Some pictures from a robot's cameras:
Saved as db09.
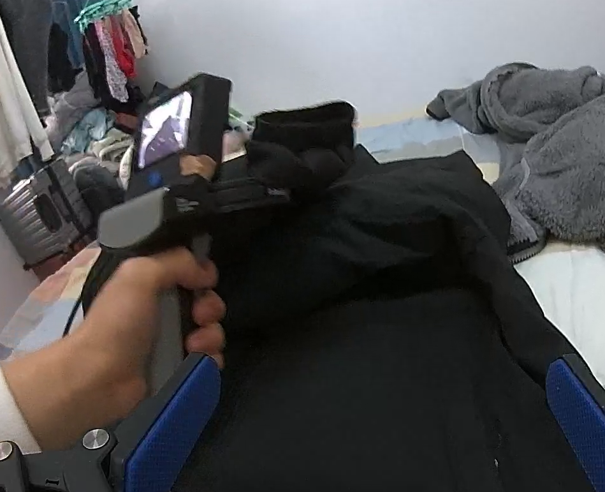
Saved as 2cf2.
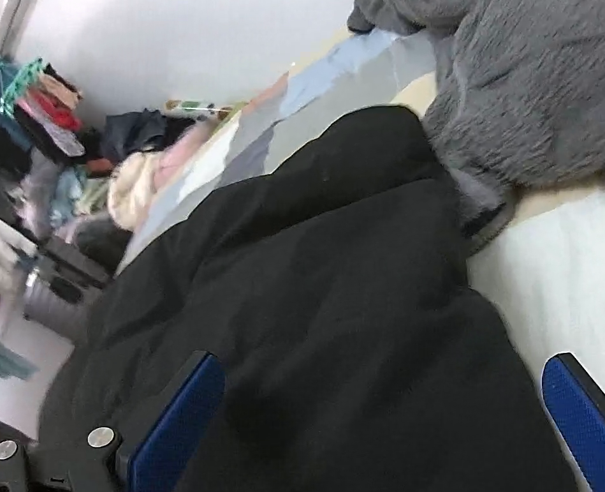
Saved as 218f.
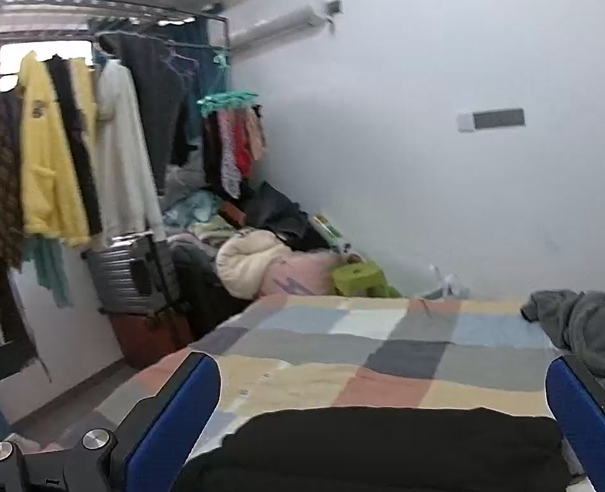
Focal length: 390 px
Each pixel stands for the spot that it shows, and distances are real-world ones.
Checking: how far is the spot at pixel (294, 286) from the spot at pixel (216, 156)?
31.9 inches.
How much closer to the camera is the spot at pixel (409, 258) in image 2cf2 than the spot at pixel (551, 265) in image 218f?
59.6 inches.
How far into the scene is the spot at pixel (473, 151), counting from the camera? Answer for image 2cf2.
8.8 inches.
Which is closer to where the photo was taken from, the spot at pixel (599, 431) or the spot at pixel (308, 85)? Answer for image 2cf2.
The spot at pixel (599, 431).
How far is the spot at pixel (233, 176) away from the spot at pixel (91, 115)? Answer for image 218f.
33.9 inches.
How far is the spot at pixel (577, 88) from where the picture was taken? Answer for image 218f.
53.9 inches.
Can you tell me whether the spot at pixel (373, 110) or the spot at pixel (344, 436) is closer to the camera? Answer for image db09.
The spot at pixel (344, 436).
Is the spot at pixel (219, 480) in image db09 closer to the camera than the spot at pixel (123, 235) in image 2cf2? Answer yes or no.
Yes.
